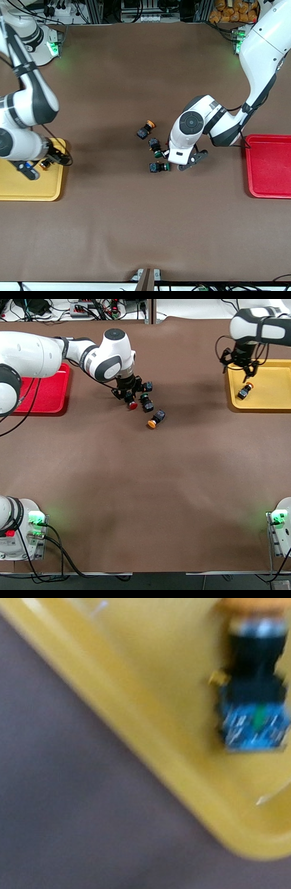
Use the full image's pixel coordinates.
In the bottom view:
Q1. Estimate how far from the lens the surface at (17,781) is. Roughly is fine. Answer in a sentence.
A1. The surface at (17,781) sits about 262mm away.

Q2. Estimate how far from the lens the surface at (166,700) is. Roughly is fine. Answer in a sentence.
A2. The surface at (166,700) sits about 255mm away.

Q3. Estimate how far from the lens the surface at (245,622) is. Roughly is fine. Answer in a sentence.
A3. The surface at (245,622) sits about 216mm away.

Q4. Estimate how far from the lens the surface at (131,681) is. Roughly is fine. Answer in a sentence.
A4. The surface at (131,681) sits about 243mm away.

